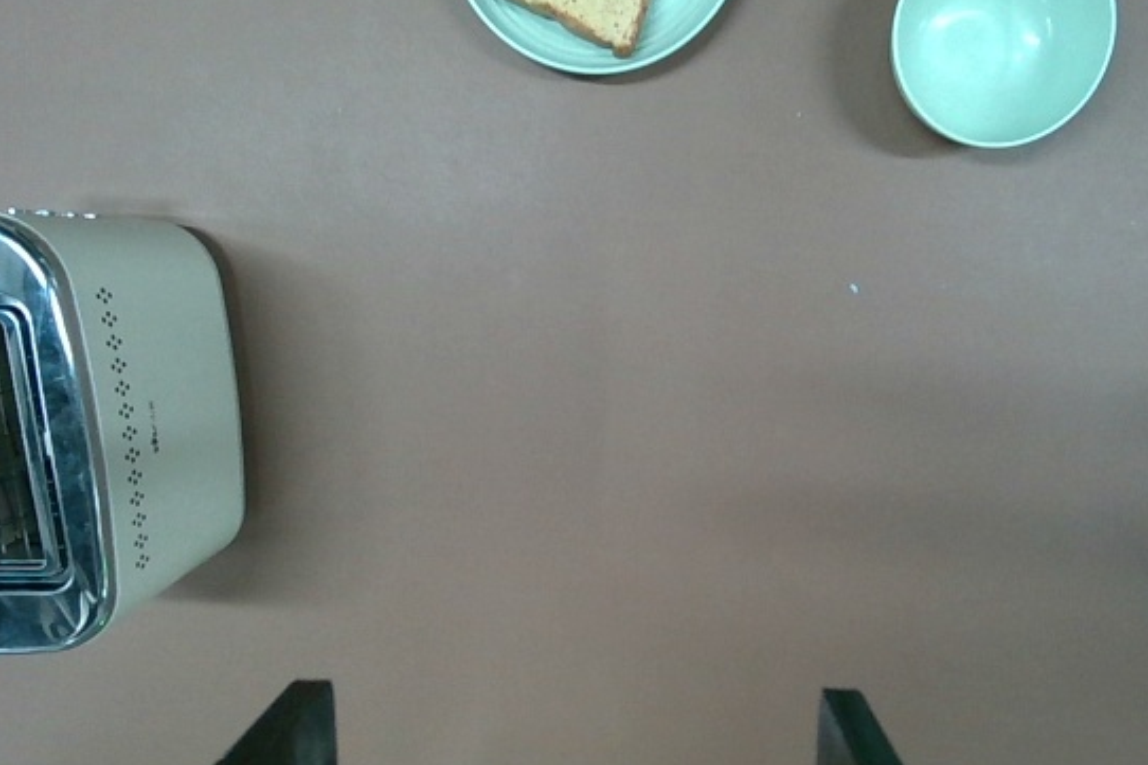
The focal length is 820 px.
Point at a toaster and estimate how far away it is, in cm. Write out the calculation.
Pixel: (94, 422)
Opposite edges: (94, 215), (94, 634)
Size in the image = 634 - 215 = 419 px
True size ≈ 25.2 cm
Distance from the camera = focal length × true size / size in the image = 820 × 25.2 / 419 = 49.3 cm
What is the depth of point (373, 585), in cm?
64.4
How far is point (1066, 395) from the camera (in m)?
0.59
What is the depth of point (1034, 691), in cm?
64.3
